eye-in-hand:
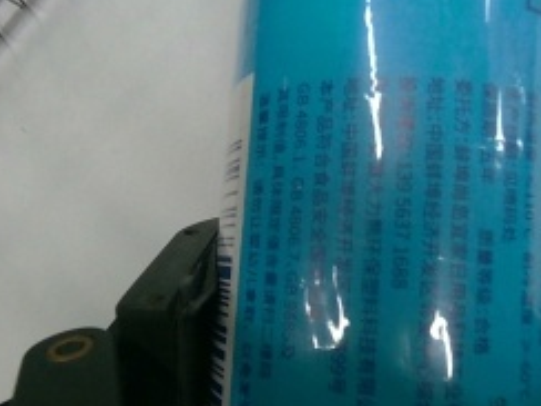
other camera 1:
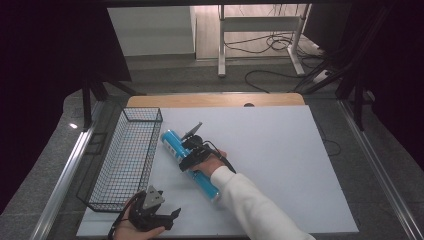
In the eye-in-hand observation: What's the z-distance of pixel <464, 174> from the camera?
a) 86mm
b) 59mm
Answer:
b
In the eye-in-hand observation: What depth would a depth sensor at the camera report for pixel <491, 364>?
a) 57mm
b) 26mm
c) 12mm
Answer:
a
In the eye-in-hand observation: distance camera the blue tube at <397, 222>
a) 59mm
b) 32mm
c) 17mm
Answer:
a
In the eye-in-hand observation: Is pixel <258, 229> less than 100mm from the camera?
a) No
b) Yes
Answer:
b
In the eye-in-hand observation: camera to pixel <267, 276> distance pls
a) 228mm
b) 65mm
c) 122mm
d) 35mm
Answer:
b
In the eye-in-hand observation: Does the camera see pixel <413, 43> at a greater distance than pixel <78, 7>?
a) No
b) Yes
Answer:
a
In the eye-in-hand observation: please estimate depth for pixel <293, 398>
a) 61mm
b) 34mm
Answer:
a
